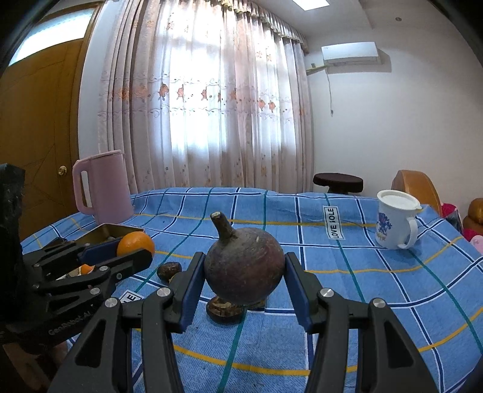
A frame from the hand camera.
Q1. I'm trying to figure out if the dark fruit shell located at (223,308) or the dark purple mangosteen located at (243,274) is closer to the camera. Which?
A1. the dark purple mangosteen

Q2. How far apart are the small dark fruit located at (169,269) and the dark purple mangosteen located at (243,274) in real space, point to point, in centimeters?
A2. ~18.8cm

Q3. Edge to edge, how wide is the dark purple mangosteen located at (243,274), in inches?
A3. ~1.8in

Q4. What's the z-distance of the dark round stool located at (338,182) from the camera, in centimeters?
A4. ~176.5cm

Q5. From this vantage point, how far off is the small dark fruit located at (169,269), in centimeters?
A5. ~23.9cm

